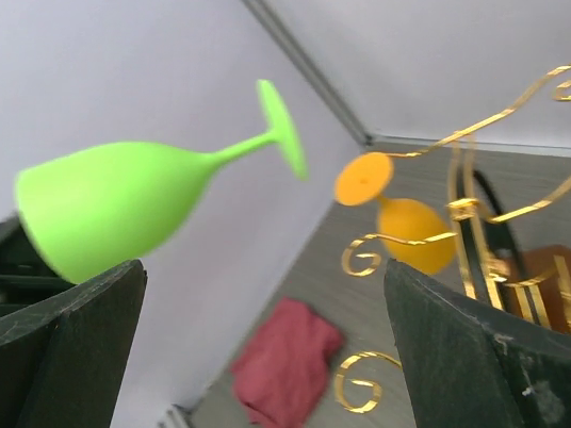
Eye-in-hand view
From the camera, how far is the spot at column 279, row 174? Measure in metres. Return JSON.
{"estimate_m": 0.897}

What's the range from the camera to the spot at column 95, row 385? Measure in metres. Return JSON.
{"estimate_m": 0.107}

Estimate the real-world distance between the spot at column 509, row 9 and the spot at column 396, row 143. Measure in metres. Return JSON.
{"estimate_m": 0.393}

I'm trying to tell which is farther from the camera, the spot at column 509, row 9 or the spot at column 449, row 87. Return JSON.
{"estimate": "spot at column 449, row 87"}

What is the distance between the spot at column 95, row 385 and the spot at column 433, row 323, measured point to point? Measure in metres. Return JSON.
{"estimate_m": 0.089}

